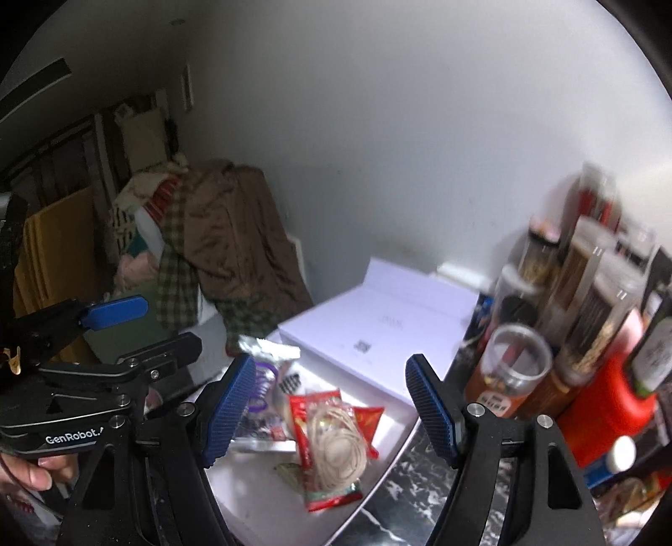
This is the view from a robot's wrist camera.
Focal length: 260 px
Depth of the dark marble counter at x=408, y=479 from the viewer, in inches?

The depth is 8.7 inches.

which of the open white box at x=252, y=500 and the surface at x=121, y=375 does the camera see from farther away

The more distant is the open white box at x=252, y=500.

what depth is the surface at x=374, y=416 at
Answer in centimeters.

Around 26.6 centimeters.

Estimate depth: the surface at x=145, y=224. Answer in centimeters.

It's 60.5 centimeters away.

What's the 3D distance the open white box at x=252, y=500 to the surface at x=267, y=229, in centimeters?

Somewhere around 77.2 centimeters.

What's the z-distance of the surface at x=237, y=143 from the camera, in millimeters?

I'd say 987 millimeters.

